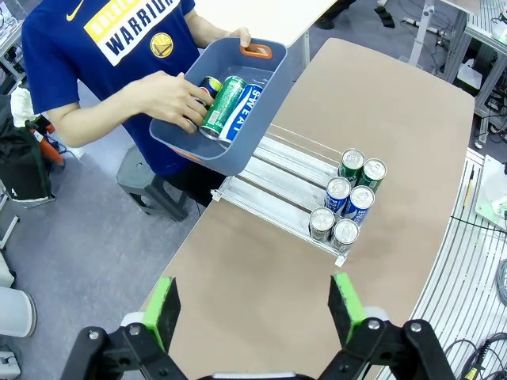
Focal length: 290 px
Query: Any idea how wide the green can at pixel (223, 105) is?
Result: approx. 40 mm
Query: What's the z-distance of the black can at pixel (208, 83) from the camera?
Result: approx. 564 mm
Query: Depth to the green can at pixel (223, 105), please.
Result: approx. 532 mm
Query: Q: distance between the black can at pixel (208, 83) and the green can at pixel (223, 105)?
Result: approx. 78 mm
